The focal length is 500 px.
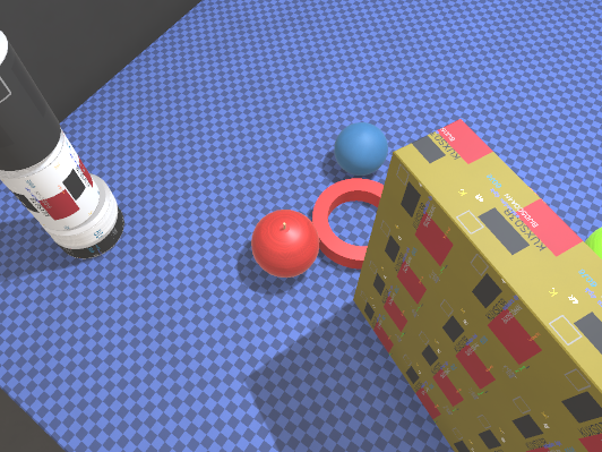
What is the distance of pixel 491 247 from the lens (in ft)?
0.97

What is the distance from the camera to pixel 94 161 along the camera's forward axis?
0.66 metres

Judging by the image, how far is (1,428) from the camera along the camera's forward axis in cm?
115.3

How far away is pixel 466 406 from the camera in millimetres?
416

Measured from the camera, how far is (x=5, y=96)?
0.37 meters

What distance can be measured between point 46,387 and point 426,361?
1.281ft

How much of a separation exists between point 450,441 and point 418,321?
0.15 metres

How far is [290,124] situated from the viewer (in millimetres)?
692

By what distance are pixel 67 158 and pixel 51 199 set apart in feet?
0.15

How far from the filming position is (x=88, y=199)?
0.52 metres

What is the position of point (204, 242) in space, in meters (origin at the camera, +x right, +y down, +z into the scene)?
(-0.119, 0.020, 0.601)

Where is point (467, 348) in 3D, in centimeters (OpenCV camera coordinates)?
(11.7, 8.6, 36.5)

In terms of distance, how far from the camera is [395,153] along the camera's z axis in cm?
32.7
